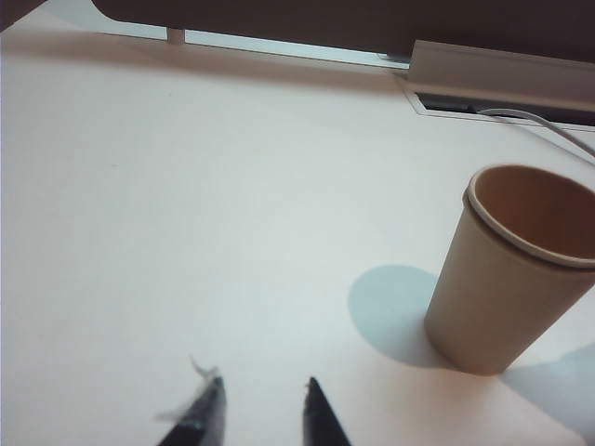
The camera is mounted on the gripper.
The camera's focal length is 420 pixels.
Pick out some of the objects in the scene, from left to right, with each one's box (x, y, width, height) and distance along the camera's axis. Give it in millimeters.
1. dark desk divider panel: [93, 0, 502, 62]; 602 mm
2. brown paper cup: [425, 165, 170, 209]; 175 mm
3. white cable: [477, 109, 118, 48]; 503 mm

